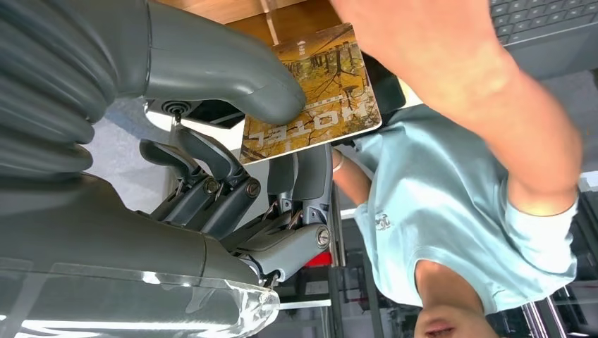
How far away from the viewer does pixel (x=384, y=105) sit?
Close to 20.9 in.
